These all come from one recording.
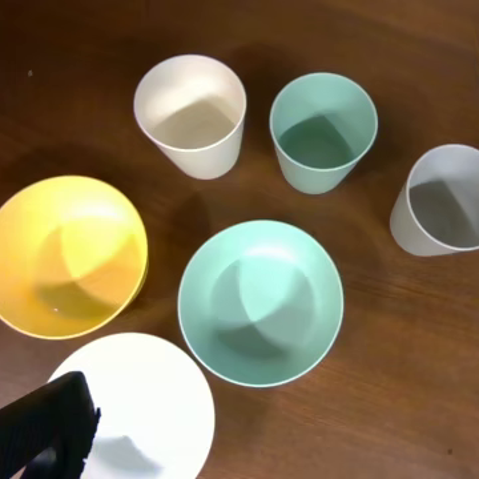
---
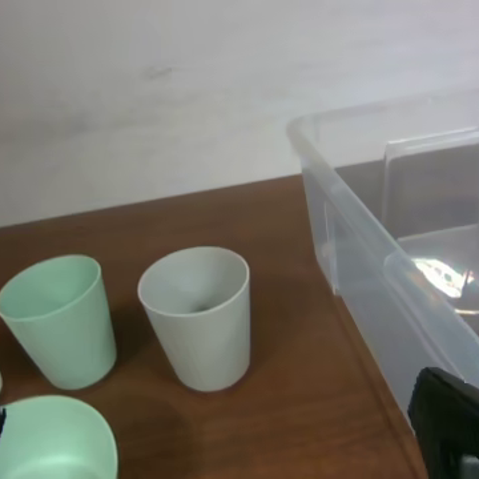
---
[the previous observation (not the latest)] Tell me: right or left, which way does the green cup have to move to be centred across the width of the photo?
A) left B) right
A) left

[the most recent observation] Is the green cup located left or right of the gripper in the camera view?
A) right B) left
B) left

